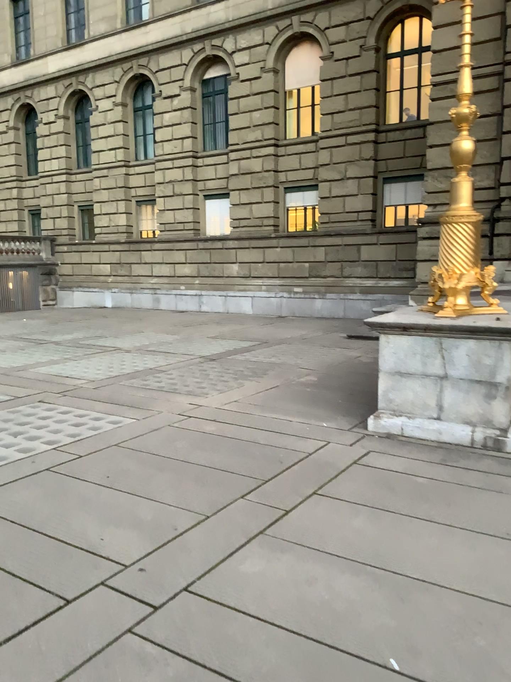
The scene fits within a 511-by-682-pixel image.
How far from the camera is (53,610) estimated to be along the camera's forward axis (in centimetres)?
273

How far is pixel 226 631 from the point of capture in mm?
2580

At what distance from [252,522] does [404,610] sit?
1.21m

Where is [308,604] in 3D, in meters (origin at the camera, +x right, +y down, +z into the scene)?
(0.27, 1.33, 2.78)

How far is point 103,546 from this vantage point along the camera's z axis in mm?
3369

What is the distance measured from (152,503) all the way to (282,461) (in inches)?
49.8

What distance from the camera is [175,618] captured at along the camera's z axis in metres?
2.68

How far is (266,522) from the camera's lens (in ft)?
12.1

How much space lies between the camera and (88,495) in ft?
13.4

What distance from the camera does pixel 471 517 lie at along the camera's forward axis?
372 centimetres

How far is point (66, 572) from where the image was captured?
3.07 meters

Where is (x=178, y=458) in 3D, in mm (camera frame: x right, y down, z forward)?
(-654, 1070, 4855)

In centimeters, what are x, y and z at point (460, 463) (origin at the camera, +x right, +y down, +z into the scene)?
(170, 108, 468)

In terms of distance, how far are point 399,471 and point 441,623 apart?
1.92m

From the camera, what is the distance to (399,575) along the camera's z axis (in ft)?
9.98
